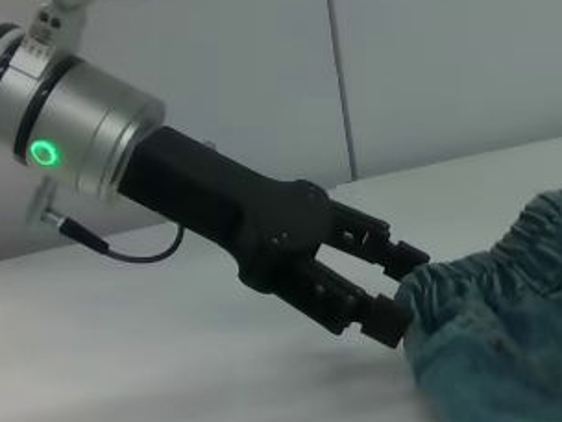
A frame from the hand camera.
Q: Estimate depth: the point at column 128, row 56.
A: 0.788m.
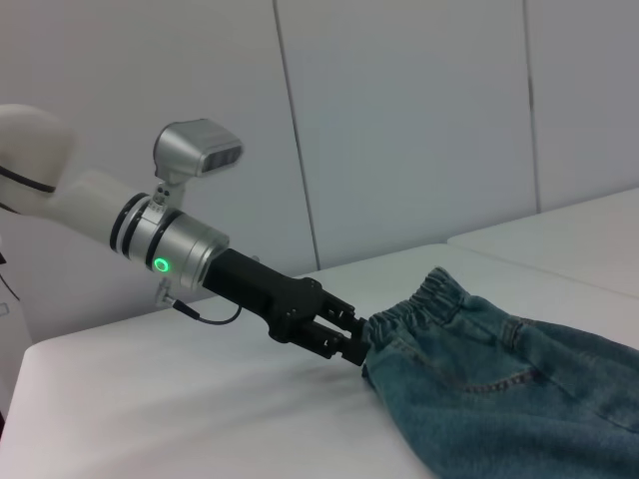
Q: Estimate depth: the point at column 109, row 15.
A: 0.694m.
